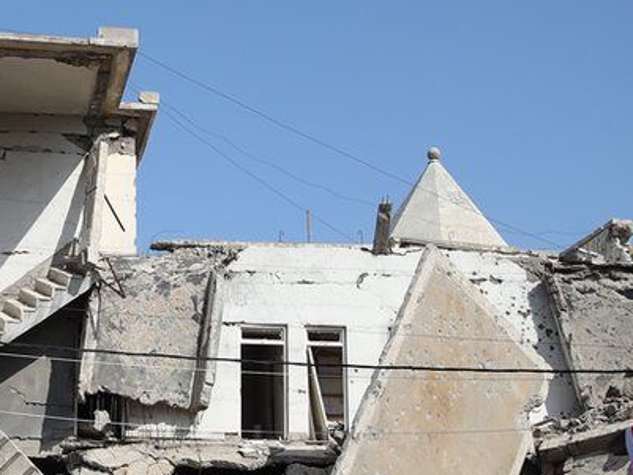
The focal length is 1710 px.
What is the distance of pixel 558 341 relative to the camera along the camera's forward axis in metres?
33.1

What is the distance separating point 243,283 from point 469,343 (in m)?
8.25

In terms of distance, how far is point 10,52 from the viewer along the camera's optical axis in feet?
106

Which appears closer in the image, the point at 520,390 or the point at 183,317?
the point at 520,390

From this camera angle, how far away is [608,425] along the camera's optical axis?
89.3ft

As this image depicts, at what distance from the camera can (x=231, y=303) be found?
32216mm

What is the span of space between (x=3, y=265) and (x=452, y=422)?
13114 mm

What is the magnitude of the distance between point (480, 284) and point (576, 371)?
3.60 meters

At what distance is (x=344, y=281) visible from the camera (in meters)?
32.8

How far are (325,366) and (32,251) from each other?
651 centimetres

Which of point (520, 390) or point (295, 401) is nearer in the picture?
point (520, 390)

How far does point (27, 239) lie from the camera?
3455 centimetres

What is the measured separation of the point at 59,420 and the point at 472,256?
8.72 m

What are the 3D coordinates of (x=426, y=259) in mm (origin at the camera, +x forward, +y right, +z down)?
(25654, 1664, 333)

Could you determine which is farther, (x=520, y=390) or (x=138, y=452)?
(x=138, y=452)

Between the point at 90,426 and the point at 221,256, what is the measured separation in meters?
4.15

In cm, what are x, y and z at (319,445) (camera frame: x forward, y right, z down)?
(3035, 6, 372)

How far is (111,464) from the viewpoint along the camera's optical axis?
98.4 feet

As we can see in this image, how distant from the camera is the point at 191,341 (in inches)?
1244

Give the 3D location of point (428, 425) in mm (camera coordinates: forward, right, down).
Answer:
(24306, 1603, 2687)

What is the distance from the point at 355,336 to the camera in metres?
32.5
